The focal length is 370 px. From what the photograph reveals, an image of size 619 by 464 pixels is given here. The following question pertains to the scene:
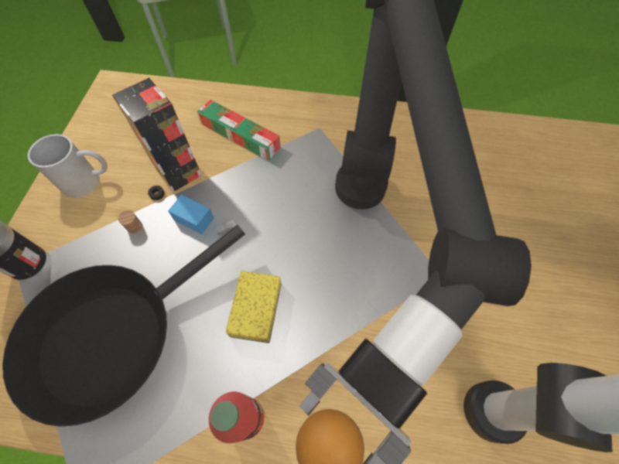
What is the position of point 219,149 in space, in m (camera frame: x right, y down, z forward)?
(-0.194, -0.177, 0.790)

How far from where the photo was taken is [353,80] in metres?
2.19

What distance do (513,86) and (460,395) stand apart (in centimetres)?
218.3

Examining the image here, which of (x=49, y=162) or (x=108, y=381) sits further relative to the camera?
(x=49, y=162)

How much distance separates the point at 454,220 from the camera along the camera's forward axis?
40.8 centimetres

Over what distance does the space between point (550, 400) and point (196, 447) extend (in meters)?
0.46

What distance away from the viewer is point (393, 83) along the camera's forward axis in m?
0.55

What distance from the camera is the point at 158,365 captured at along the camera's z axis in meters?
0.58

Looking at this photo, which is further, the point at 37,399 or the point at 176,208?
the point at 176,208

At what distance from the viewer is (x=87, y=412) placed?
0.53 m

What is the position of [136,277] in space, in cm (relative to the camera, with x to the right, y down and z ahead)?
(-28.9, 7.6, 61.3)

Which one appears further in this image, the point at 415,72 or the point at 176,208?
the point at 176,208

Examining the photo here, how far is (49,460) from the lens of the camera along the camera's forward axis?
1.28 metres

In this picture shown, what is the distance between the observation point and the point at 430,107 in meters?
0.43

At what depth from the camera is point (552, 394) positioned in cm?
37.8

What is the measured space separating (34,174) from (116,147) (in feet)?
4.73

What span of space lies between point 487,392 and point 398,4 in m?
0.55
